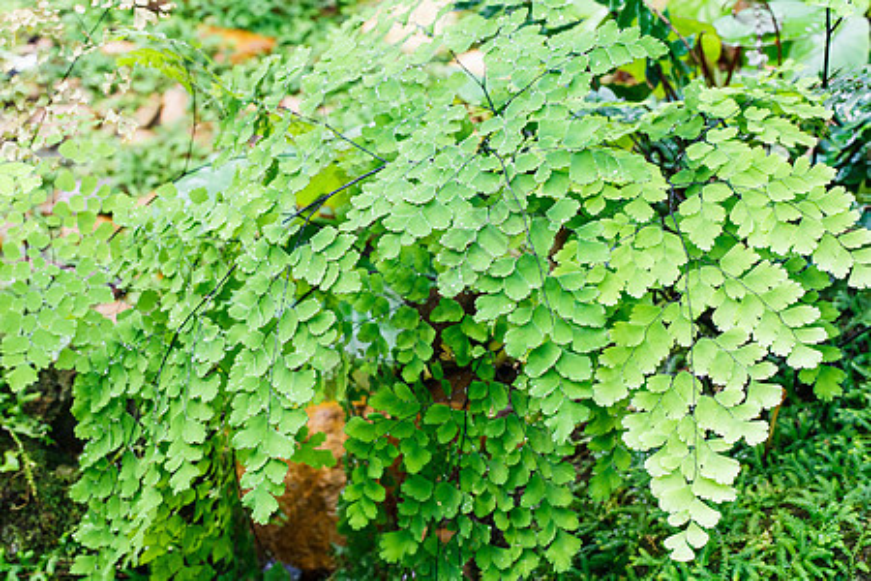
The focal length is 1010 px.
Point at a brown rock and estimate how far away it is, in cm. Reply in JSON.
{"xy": [310, 502], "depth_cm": 72.1}
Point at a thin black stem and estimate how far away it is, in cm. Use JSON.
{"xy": [331, 194], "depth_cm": 47.8}
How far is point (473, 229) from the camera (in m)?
0.435
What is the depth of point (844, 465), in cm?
55.2
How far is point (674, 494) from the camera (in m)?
0.411
